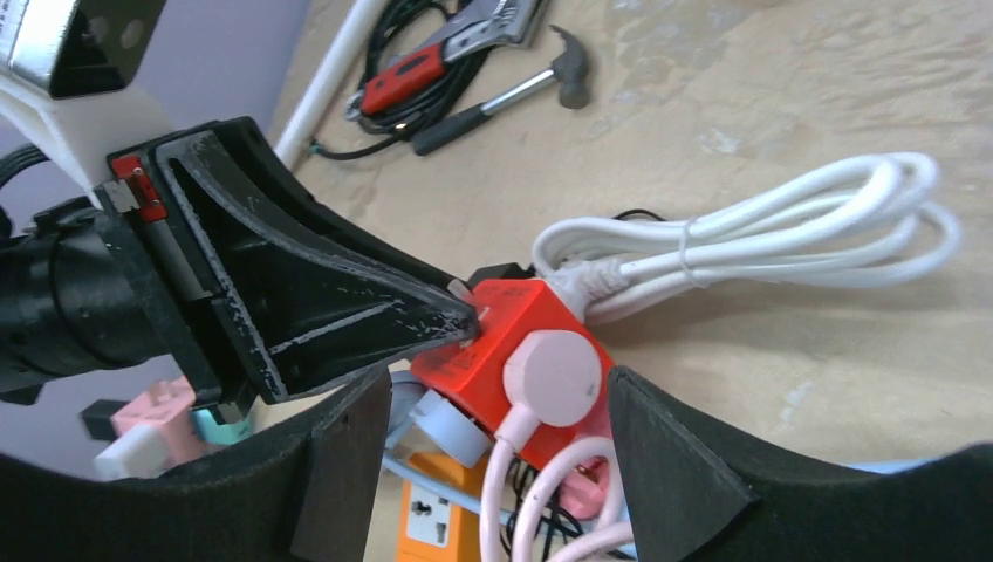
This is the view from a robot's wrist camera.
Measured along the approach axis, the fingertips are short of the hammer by 24cm.
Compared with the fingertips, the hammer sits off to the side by 4cm right.
